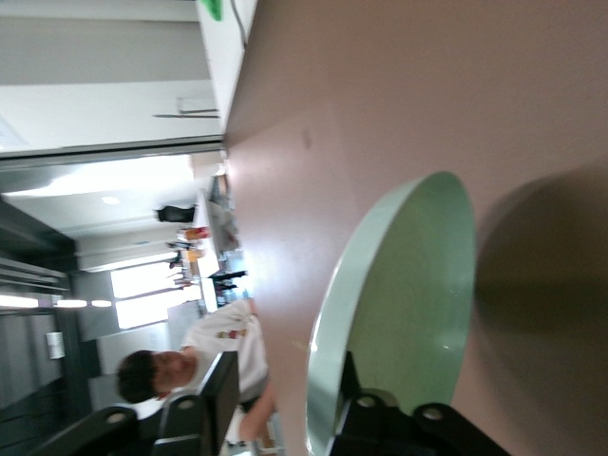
1. Pick the farther one: the point at (531,30) or the point at (467,312).
the point at (467,312)
2. Pick the farther one: the point at (370,360) or the point at (163,363).
the point at (163,363)
3. Pick the farther one: the point at (555,255) or the point at (157,427).
the point at (555,255)
4. Looking at this photo, what's the depth of the point at (460,257), in meters?
0.226 m
5. Can you estimate how far the point at (163,363) is from the point at (460,257), in meters?
1.451 m
6. What is the direct line distance between the point at (555,255) and the point at (531,30), in meters?
0.119 m
